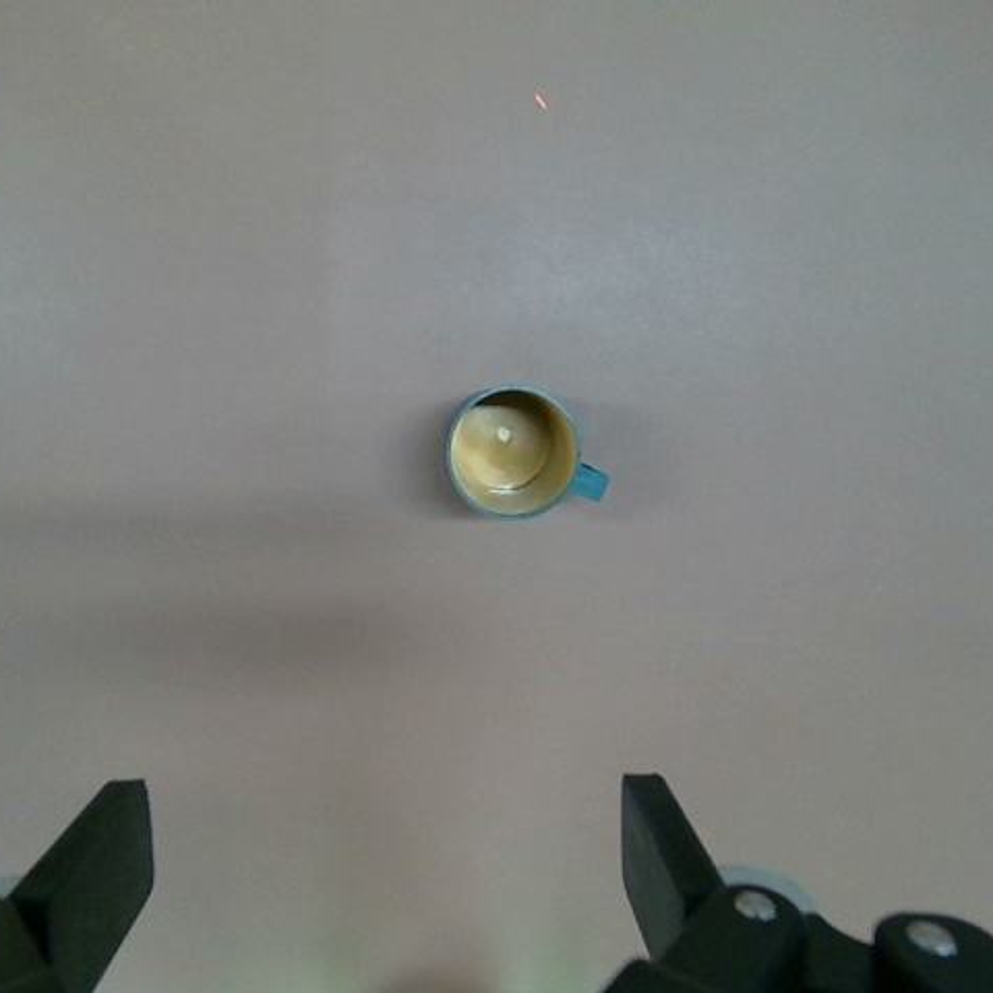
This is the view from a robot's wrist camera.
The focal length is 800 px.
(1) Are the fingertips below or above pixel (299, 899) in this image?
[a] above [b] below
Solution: [a] above
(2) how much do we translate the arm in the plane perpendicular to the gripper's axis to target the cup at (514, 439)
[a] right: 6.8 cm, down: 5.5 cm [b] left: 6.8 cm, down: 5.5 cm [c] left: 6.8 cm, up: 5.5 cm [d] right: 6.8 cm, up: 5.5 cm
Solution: [d] right: 6.8 cm, up: 5.5 cm
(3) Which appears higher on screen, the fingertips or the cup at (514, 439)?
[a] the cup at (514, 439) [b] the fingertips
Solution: [a] the cup at (514, 439)
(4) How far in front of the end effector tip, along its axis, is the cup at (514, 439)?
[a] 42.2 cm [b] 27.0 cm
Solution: [a] 42.2 cm
